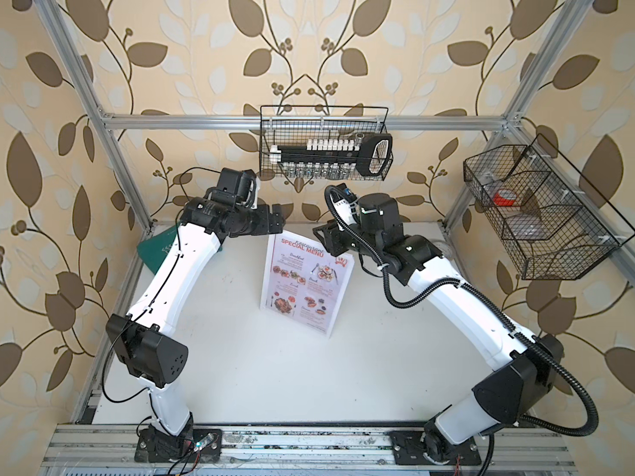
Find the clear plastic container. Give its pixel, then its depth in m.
(522, 227), 0.739 m
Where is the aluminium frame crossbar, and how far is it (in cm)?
(105, 121), 93.0 cm
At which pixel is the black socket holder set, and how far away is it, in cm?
(369, 154), 85.8 cm
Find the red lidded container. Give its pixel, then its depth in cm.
(503, 198), 82.2 cm
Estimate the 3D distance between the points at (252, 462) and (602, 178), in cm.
99.6
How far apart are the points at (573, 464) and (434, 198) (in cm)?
83.3
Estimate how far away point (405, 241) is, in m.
0.563
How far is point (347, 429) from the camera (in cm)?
78.6
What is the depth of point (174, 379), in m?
0.522
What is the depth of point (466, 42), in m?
0.790
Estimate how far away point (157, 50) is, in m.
0.811
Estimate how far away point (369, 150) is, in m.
0.839
